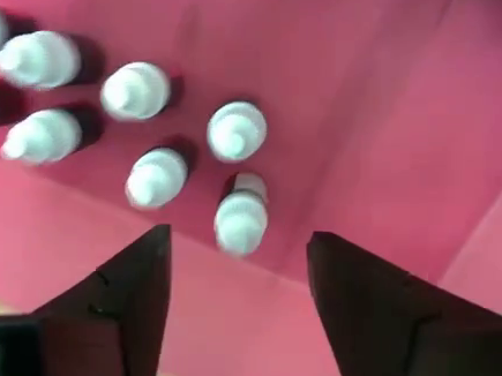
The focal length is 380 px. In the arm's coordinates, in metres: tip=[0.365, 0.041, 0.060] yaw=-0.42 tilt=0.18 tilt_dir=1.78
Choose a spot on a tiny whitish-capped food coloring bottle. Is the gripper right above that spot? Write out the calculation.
Tiny whitish-capped food coloring bottle: pixel (240, 217)
Going straight down, the gripper lands at: (245, 229)
Error right in the image ~ -0.002 m
Error up in the image ~ 0.004 m
Image right, in the arm's axes = (cos(yaw), sin(yaw)) = (cos(-0.42), sin(-0.42)) = (0.913, -0.408)
Image up, in the arm's axes = (-sin(yaw), cos(yaw)) = (0.408, 0.913)
Move = error right * image right + error up * image up = -0.002 * (0.913, -0.408) + 0.004 * (0.408, 0.913) = (0.000, 0.004) m
Goal = tip + move = (0.365, 0.041) + (0.000, 0.004) = (0.365, 0.045) m
Length of the move = sqrt(0.000**2 + 0.004**2) = 0.004 m
Lined up (within 0.02 m)? 0.004 < 0.02, so yes
